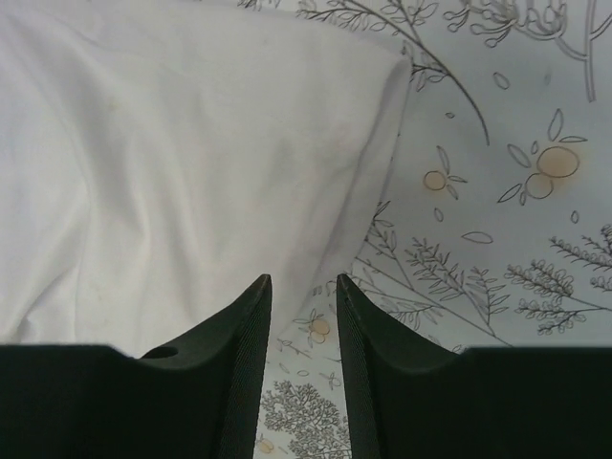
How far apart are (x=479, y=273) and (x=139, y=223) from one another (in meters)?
0.19

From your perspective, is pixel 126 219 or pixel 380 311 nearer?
pixel 380 311

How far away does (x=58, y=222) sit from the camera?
25.7cm

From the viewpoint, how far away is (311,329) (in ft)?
0.67

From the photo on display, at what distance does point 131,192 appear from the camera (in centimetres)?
21.9

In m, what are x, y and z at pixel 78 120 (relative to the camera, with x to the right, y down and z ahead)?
(-0.130, -0.065, 0.213)

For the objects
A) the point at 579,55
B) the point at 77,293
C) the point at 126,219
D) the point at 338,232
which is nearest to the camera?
the point at 579,55

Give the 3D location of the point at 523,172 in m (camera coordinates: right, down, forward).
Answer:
(0.080, -0.023, 0.138)

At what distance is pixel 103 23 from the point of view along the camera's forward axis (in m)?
0.18

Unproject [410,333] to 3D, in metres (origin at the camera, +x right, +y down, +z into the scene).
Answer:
(0.024, 0.023, 0.088)

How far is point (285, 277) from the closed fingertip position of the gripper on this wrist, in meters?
0.05

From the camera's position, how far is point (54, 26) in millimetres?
195

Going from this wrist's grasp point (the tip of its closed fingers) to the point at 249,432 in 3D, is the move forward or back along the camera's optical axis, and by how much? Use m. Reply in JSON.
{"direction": "back", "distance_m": 0.060}

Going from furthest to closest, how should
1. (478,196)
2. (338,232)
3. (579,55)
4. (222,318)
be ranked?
(338,232), (478,196), (579,55), (222,318)

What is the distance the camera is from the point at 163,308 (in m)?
0.24

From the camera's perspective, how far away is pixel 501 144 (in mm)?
138

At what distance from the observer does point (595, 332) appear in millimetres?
149

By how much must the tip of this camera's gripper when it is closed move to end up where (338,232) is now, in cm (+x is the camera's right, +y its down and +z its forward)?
(1.7, -2.0, 2.7)

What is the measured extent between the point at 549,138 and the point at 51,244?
1.009ft

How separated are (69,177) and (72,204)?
1.9cm

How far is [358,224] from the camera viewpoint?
0.561ft

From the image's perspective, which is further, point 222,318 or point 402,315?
point 402,315

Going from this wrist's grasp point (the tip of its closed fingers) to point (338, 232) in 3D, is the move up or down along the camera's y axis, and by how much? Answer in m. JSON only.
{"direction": "up", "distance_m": 0.020}

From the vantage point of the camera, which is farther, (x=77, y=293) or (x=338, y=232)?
(x=77, y=293)

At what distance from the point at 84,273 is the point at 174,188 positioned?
0.12 m

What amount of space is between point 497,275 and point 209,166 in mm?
143

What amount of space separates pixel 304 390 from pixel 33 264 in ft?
0.76
